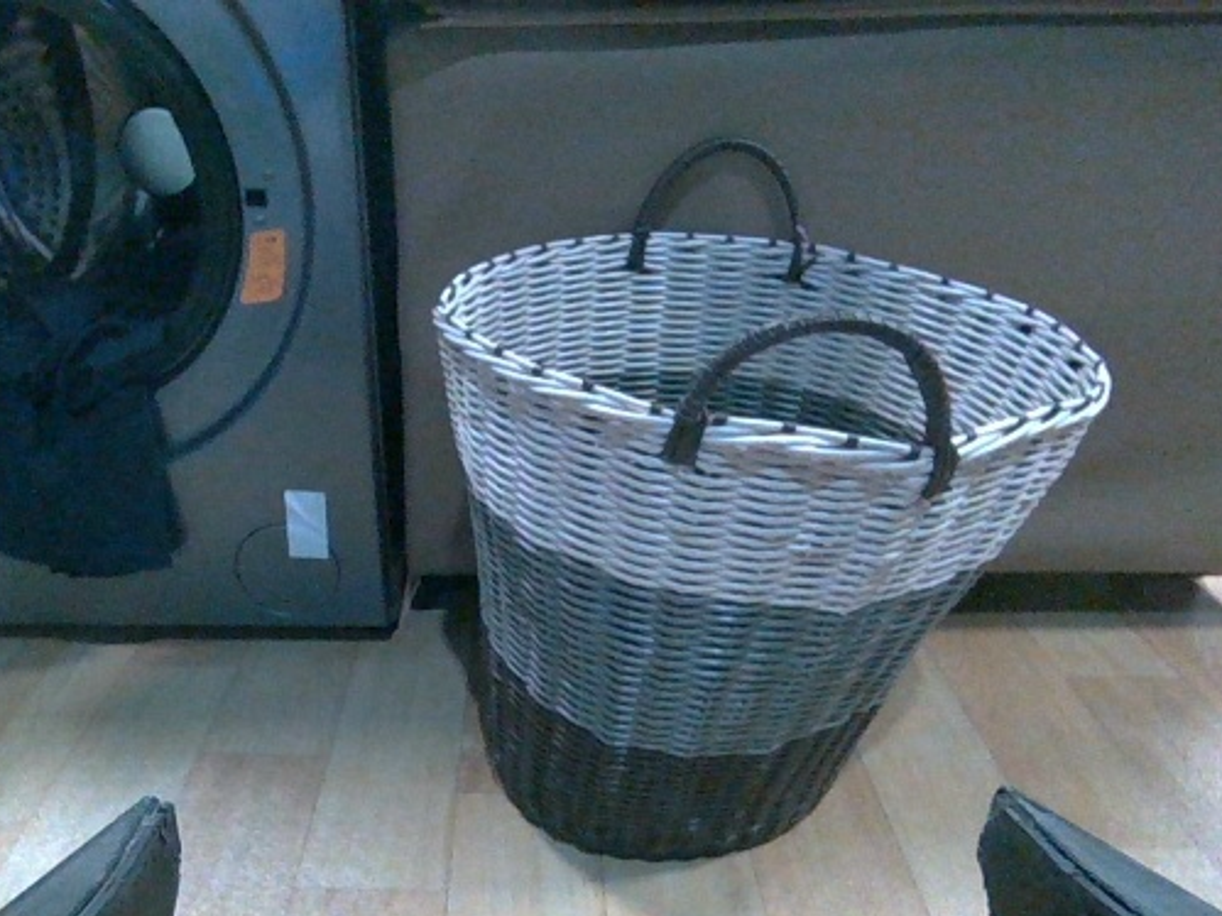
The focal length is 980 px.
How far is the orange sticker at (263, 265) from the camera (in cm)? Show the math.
Physical size ≈ 5.9 cm
Endpoints: (263, 231), (263, 302)
Size in the image = 302 - 231 = 71 px
Distance from the camera = focal length × physical size / size in the image = 980 × 5.9 / 71 = 81.4 cm
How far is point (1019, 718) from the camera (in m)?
0.92
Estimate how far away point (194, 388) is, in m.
0.91
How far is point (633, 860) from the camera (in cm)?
78.3
